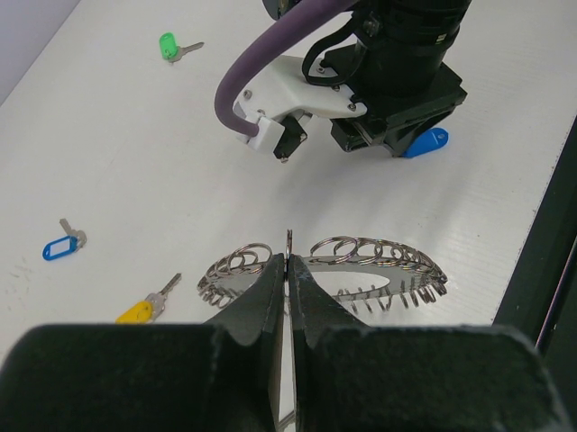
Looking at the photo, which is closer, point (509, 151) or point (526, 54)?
point (509, 151)

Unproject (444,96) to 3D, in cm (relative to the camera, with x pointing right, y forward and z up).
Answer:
(10.8, 24.7, 8.8)

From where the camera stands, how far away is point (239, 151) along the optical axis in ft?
1.298

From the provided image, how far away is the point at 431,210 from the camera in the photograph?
1.060ft

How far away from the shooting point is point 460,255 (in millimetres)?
305

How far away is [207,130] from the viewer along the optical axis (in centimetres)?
41.7

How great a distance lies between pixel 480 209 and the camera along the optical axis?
12.31 inches

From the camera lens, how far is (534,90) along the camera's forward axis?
33.5cm

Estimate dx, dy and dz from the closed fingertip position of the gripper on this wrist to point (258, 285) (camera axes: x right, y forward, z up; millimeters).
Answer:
(-8, -43, -2)

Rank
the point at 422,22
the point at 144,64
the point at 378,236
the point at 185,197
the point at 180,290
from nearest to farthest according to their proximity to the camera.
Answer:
1. the point at 422,22
2. the point at 378,236
3. the point at 180,290
4. the point at 185,197
5. the point at 144,64

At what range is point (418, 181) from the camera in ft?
1.097

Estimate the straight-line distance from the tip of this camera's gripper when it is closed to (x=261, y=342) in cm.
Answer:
10.9

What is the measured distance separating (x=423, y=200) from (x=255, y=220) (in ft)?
0.539

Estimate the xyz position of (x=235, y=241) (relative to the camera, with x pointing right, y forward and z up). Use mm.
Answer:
(-56, 362, -21)

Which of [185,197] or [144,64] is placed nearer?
[185,197]

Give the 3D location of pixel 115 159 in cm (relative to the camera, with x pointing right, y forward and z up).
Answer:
(-21.8, 43.8, 7.7)

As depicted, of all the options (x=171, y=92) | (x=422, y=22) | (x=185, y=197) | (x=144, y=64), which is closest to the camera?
(x=422, y=22)

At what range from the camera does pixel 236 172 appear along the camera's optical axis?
0.388m

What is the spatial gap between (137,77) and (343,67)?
352 mm

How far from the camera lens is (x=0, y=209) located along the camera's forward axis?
46.0cm

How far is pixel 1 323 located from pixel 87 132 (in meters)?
0.252

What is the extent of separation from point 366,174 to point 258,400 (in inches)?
12.28

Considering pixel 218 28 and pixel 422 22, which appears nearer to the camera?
pixel 422 22

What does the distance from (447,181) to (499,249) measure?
0.247ft

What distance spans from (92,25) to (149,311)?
0.460 metres

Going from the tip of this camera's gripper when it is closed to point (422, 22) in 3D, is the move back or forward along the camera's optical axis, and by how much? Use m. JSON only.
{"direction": "forward", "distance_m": 0.042}

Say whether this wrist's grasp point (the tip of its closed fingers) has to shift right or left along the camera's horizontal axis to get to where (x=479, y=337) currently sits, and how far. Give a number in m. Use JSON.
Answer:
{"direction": "right", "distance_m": 0.020}
